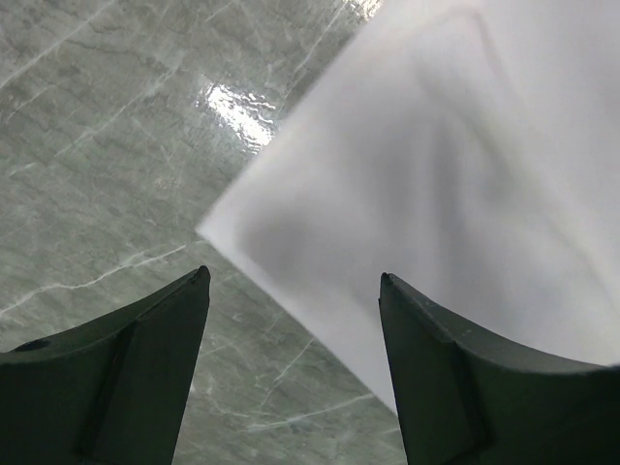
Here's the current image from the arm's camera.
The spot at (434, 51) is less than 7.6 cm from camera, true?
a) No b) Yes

a)

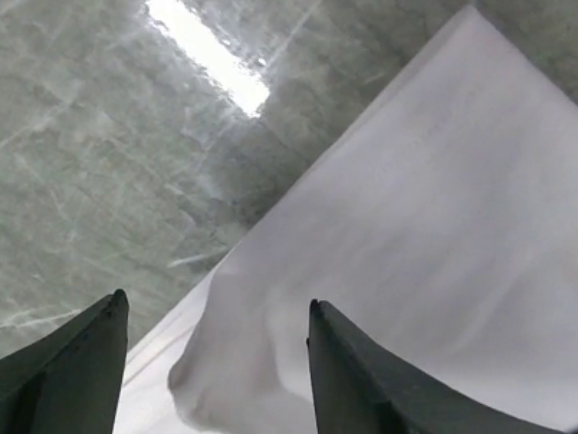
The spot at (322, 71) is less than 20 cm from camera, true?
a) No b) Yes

b)

